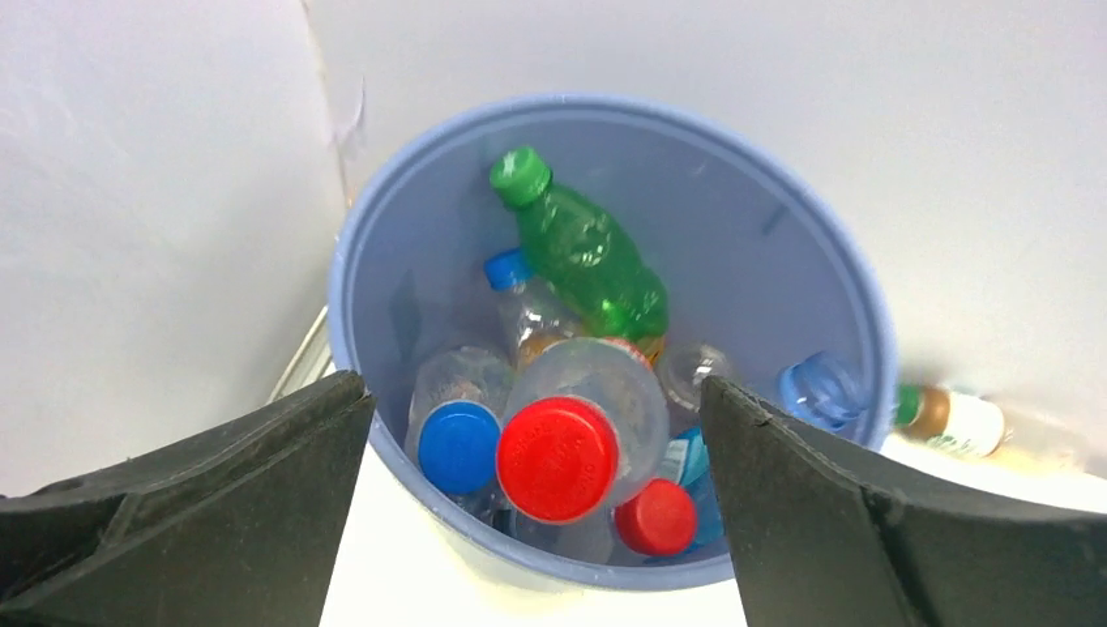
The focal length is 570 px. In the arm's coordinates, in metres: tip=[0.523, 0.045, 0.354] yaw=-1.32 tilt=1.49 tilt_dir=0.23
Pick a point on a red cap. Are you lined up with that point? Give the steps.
Red cap: at (559, 444)
Spot straight below the gripper: (476, 591)
Offset right in the image ≈ 0.009 m
Offset up in the image ≈ -0.012 m, ignoring height (the point only appears above the landing spot because of the viewpoint)
Image right, in the arm's axes = (cos(yaw), sin(yaw)) = (cos(-1.32), sin(-1.32)) = (0.248, -0.969)
Image up, in the arm's axes = (-sin(yaw), cos(yaw)) = (0.969, 0.248)
Move = offset right · image right + offset up · image up = 0.009 · (0.248, -0.969) + (-0.012) · (0.969, 0.248) = (-0.009, -0.012) m
New position = tip + move = (0.523, 0.045) + (-0.009, -0.012) = (0.514, 0.033) m
Length of the move = √((-0.009)² + (-0.012)²) = 0.015 m
Lined up (within 0.02 m)? 0.015 < 0.02, so yes
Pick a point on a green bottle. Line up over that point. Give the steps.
Green bottle: at (578, 247)
Spot straight below the gripper: (476, 591)
Offset right in the image ≈ 0.034 m
Offset up in the image ≈ 0.137 m
Image right, in the arm's axes = (cos(yaw), sin(yaw)) = (cos(-1.32), sin(-1.32)) = (0.248, -0.969)
Image up, in the arm's axes = (-sin(yaw), cos(yaw)) = (0.969, 0.248)
Move = offset right · image right + offset up · image up = 0.034 · (0.248, -0.969) + 0.137 · (0.969, 0.248) = (0.141, 0.001) m
New position = tip + move = (0.523, 0.045) + (0.141, 0.001) = (0.664, 0.046) m
Length of the move = √(0.141² + 0.001²) = 0.141 m
Already lined up (within 0.02 m)? 0.141 ≥ 0.02, so no
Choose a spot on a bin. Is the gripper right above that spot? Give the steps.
Bin: at (751, 254)
Spot straight below the gripper: (476, 591)
Offset right in the image ≈ 0.121 m
Offset up in the image ≈ 0.124 m
Image right, in the arm's axes = (cos(yaw), sin(yaw)) = (cos(-1.32), sin(-1.32)) = (0.248, -0.969)
Image up, in the arm's axes = (-sin(yaw), cos(yaw)) = (0.969, 0.248)
Move = offset right · image right + offset up · image up = 0.121 · (0.248, -0.969) + 0.124 · (0.969, 0.248) = (0.150, -0.086) m
New position = tip + move = (0.523, 0.045) + (0.150, -0.086) = (0.673, -0.041) m
Length of the move = √(0.150² + (-0.086)²) = 0.173 m
Lined up (within 0.02 m)? 0.173 ≥ 0.02, so no
